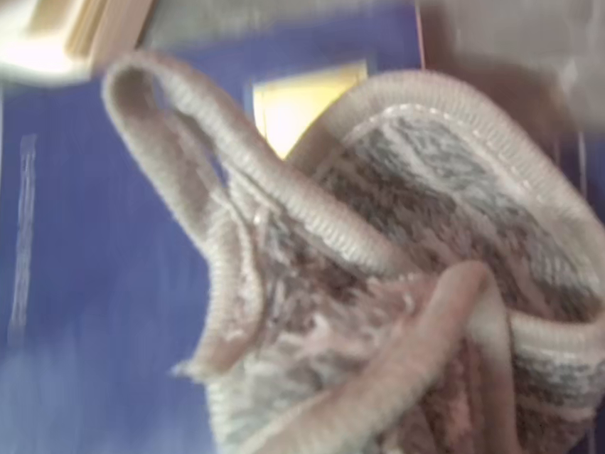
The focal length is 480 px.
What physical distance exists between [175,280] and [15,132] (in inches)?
2.71

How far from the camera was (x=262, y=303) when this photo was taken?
0.256 feet

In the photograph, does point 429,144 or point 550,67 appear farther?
point 550,67

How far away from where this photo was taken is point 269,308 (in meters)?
0.078

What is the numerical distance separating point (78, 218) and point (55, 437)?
0.053m

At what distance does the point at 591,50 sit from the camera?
4.30 inches

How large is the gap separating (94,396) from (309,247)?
84 mm

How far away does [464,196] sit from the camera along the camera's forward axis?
0.091 metres

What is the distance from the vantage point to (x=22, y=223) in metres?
0.157

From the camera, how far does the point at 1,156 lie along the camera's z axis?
0.164 meters

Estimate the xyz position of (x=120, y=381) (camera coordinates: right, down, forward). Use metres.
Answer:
(-0.043, 0.036, 0.135)

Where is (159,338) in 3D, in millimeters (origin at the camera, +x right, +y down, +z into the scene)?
(-34, 26, 132)

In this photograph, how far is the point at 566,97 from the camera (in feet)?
0.360

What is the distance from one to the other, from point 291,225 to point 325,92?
4.8 cm

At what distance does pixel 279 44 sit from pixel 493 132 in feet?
0.216

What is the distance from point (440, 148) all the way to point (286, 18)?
80 mm

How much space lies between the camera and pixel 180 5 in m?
0.166

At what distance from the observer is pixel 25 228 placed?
15.6cm

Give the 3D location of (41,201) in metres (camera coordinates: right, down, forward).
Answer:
(-0.069, -0.006, 0.155)
